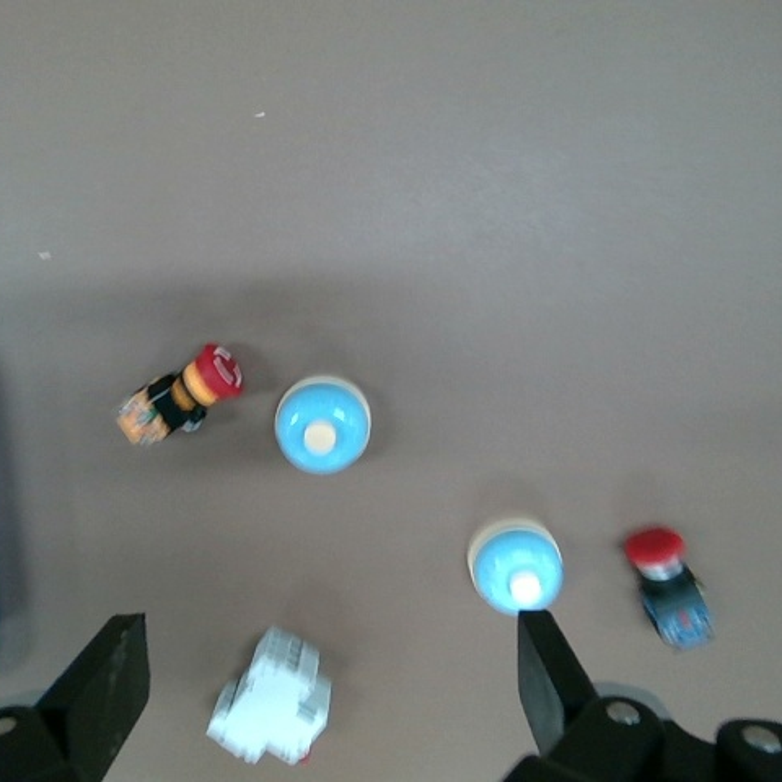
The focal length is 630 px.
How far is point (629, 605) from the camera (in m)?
0.46
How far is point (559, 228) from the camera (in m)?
0.40
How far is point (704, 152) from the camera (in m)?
0.39
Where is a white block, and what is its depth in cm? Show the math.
Pixel: (271, 698)
Edges: (240, 678), (319, 733)
Span in pixels = sqrt((319 - 240)**2 + (733 - 678)**2) = 96 px
True span ~ 6.7 cm
Depth = focal length * true span / span in pixels = 630 * 6.7 / 96 = 44.0 cm
